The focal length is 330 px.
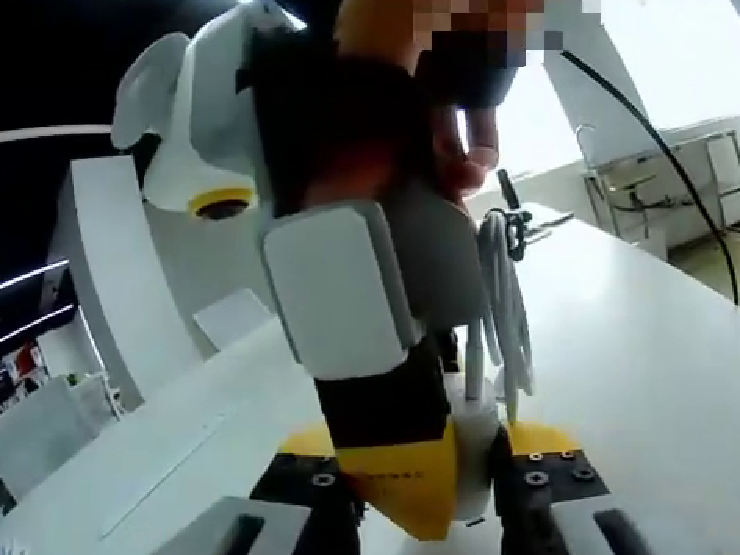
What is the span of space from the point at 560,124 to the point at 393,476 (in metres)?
2.350

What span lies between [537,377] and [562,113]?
2.226 m

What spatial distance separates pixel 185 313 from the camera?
2645 millimetres

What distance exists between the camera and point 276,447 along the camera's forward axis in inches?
10.95

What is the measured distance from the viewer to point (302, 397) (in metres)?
0.380

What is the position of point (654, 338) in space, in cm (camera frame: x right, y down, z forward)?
(19.9, 4.6, 16.6)

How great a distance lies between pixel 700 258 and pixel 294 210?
241.9 centimetres

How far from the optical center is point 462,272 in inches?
2.70

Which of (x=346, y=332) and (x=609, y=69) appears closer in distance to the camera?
(x=346, y=332)

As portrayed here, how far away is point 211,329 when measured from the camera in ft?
4.174

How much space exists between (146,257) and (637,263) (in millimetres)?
3044

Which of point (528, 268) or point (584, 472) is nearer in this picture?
point (584, 472)

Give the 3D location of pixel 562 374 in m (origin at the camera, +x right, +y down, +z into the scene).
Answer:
(0.133, 0.070, 0.197)

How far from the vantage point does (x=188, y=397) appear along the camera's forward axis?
603 mm

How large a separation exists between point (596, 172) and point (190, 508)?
225.7 centimetres

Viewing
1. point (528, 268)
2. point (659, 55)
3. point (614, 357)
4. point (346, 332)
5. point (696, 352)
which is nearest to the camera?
point (346, 332)

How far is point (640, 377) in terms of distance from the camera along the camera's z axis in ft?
0.478

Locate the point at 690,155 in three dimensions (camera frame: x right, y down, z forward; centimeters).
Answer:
(205.0, -81.8, 126.7)

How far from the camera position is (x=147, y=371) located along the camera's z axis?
207.3 centimetres

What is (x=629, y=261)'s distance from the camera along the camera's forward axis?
30.2 cm

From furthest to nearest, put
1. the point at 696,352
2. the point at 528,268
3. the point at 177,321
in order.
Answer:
the point at 177,321, the point at 528,268, the point at 696,352

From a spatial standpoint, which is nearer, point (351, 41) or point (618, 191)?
point (351, 41)

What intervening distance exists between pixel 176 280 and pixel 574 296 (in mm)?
3237
